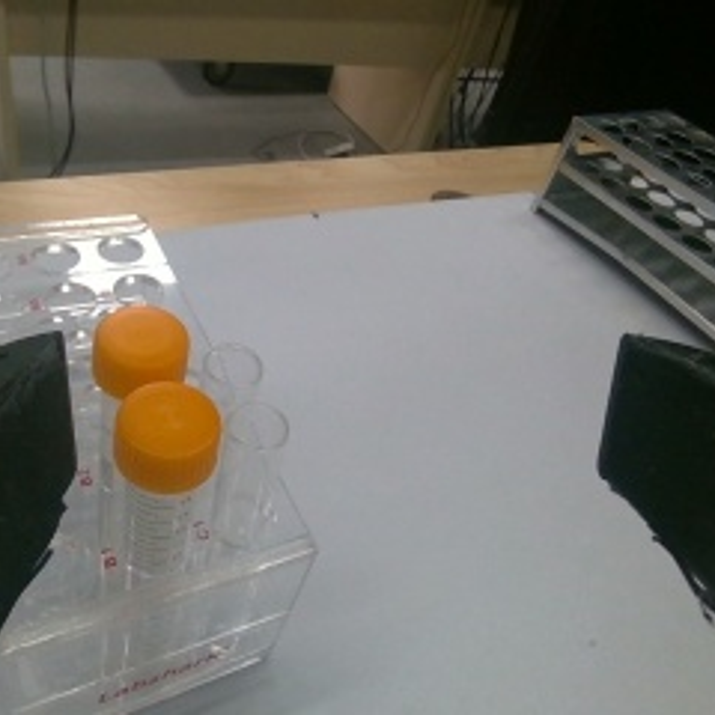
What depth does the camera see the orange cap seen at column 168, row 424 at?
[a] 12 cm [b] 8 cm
[a]
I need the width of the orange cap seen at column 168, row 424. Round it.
2 cm
